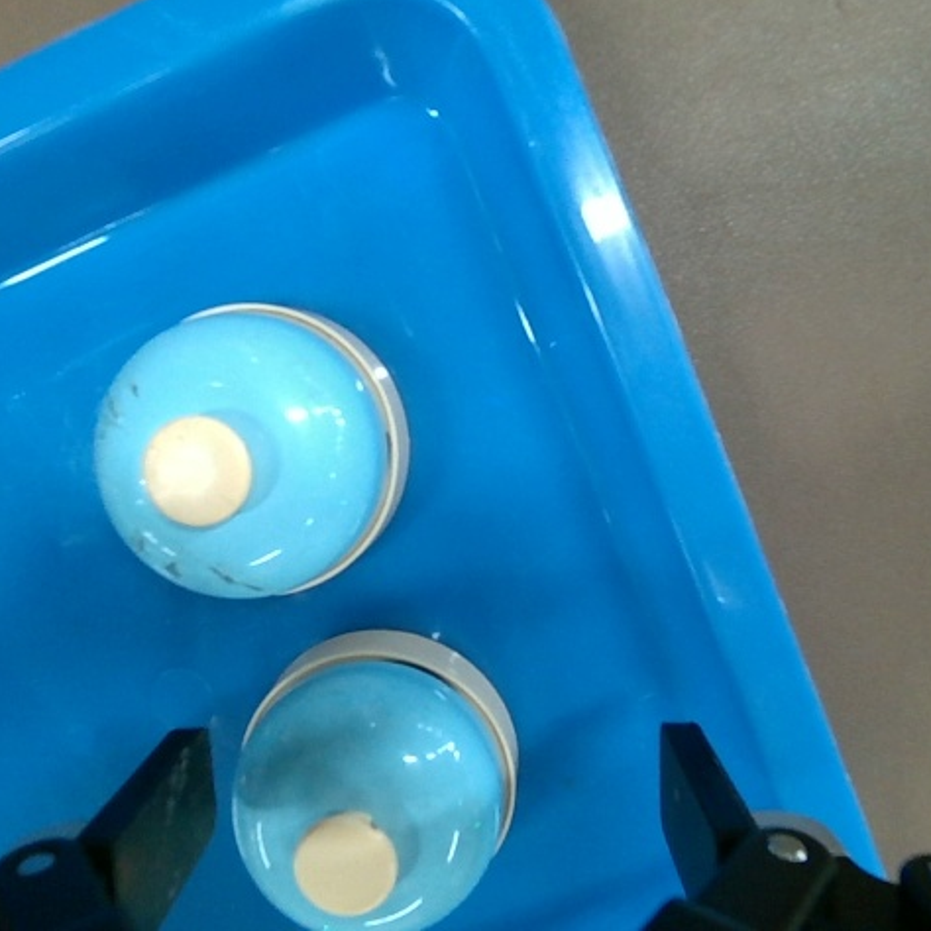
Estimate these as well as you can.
Up or down: where is the light-blue bell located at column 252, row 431 in the image relative to the blue tray located at column 374, row 160?
Down
Is the light-blue bell narrow enough relative to a 9 cm gripper opening? Reply YES or NO.
YES
Toward which side of the image, left or right, must the light-blue bell move to be horizontally centred?
Right
